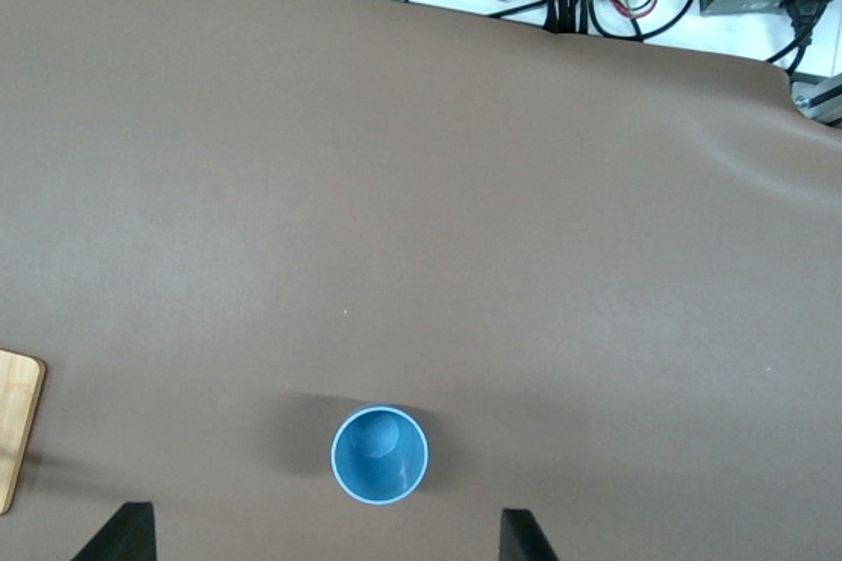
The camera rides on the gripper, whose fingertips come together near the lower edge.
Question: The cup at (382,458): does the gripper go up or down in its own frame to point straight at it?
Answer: down

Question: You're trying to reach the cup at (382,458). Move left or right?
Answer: right

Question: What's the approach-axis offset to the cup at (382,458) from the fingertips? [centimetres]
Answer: about 39.6 cm

